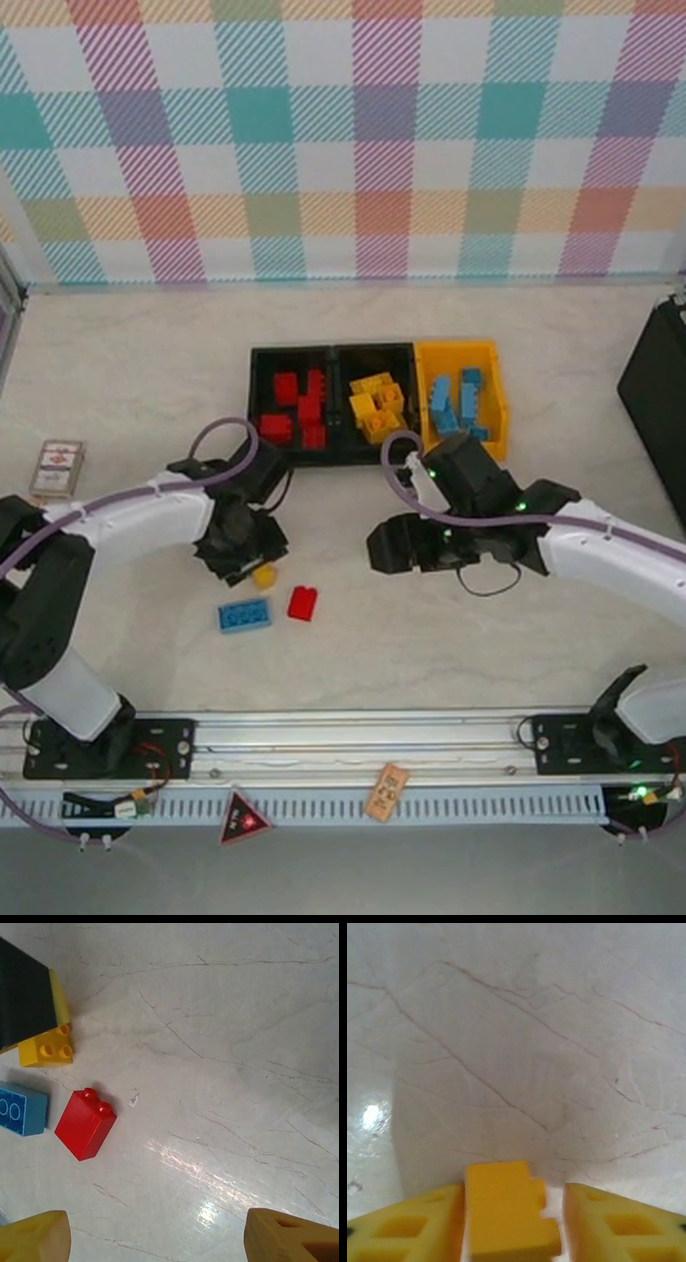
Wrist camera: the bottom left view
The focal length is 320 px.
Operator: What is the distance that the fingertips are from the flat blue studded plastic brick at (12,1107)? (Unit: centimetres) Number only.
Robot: 19.3
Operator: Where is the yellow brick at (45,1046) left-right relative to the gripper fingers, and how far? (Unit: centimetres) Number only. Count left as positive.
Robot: 7.5
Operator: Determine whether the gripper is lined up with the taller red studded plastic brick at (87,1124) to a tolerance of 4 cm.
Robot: No
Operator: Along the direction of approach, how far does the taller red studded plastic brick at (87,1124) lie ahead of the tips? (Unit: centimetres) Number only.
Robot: 11.8
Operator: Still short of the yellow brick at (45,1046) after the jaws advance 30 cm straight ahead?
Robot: No
